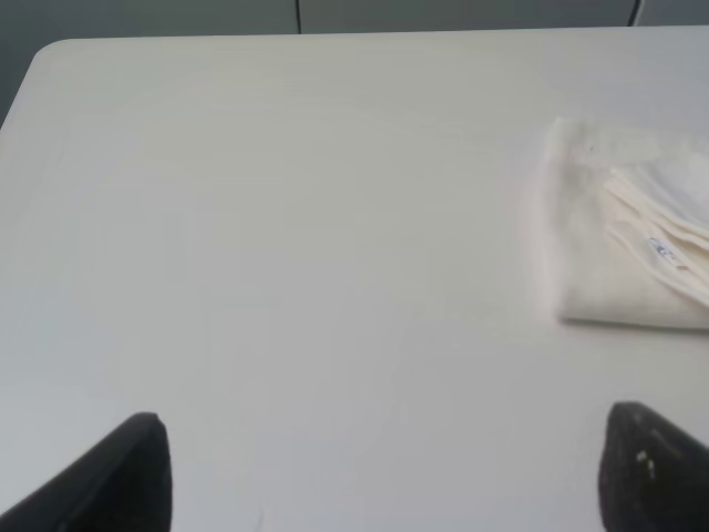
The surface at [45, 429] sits 16.0 inches from the camera.
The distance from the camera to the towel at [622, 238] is 18.8 inches.
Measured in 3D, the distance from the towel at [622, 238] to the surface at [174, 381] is 12.6 inches.
